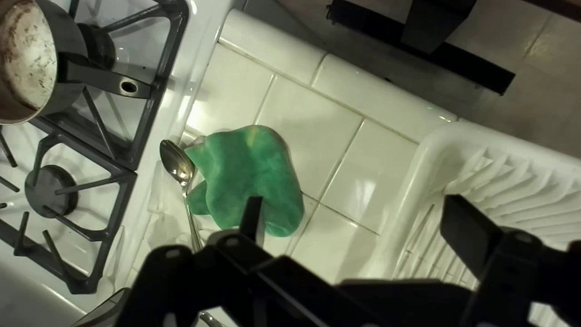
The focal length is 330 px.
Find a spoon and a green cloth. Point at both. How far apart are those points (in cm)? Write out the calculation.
Spoon: pixel (177, 164), depth ≈ 40.3 cm
Green cloth: pixel (254, 177), depth ≈ 39.4 cm
Difference in the image plane ≈ 9.6 cm
Depth difference = 40.3 - 39.4 = 0.9 cm
Straight-line distance = sqrt(difference in the image plane^2 + depth difference^2) = sqrt(9.6^2 + 0.9^2) = 9.6 cm
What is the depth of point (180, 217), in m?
0.431
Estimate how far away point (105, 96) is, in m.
0.442
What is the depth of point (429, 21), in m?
0.689
